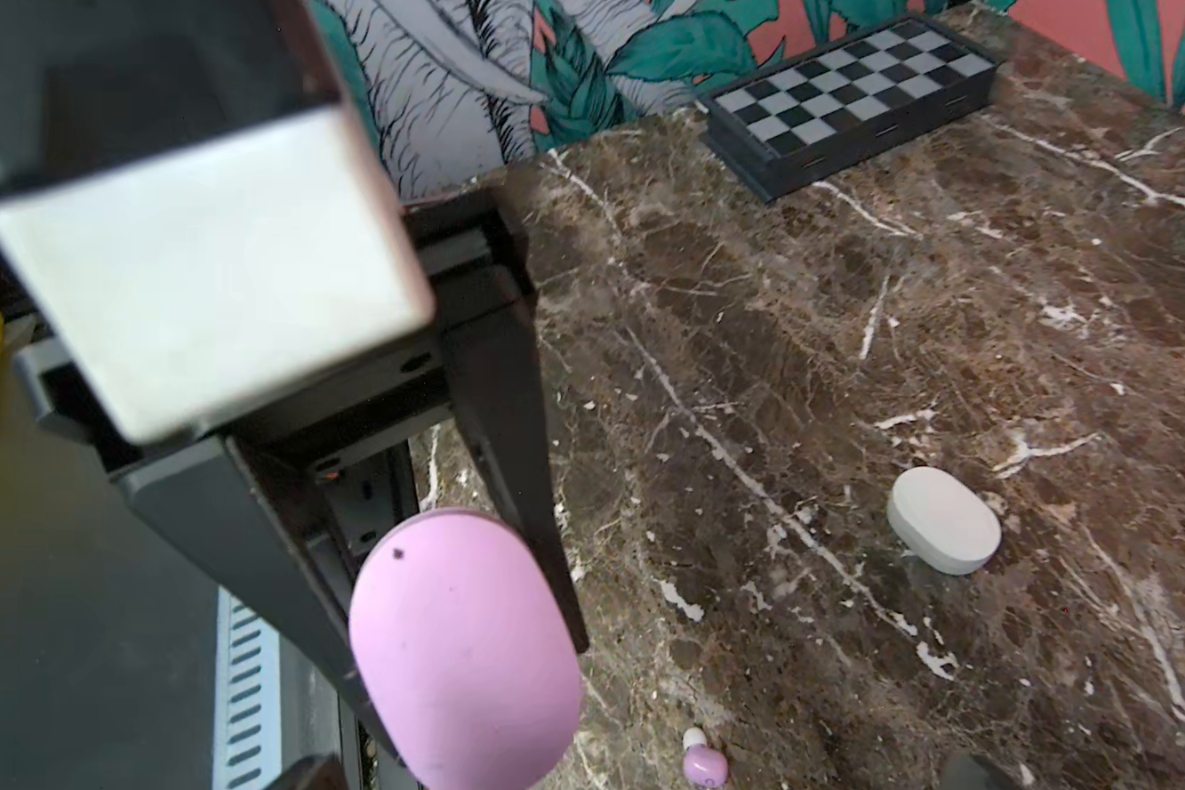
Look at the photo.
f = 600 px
Which way the lilac earbud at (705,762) moves to reach the lilac charging case at (461,643), left or right in the image: left.
Relative to the lilac earbud, the lilac charging case at (461,643) in camera depth is closer.
